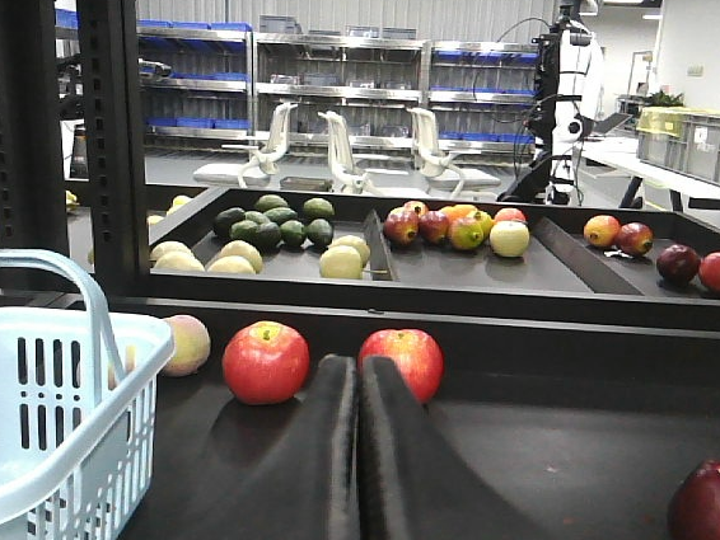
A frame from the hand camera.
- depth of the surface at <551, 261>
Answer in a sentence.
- The distance from the camera to the surface at <551, 261> is 1.351 m.
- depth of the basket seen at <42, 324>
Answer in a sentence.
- The distance from the camera to the basket seen at <42, 324> is 0.566 m.
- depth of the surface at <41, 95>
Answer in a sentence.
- The distance from the camera to the surface at <41, 95> is 0.826 m.
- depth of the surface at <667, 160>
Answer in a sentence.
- The distance from the camera to the surface at <667, 160> is 2.361 m.
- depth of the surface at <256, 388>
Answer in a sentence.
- The distance from the camera to the surface at <256, 388> is 0.688 m.
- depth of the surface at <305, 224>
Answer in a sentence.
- The distance from the camera to the surface at <305, 224> is 1.542 m.
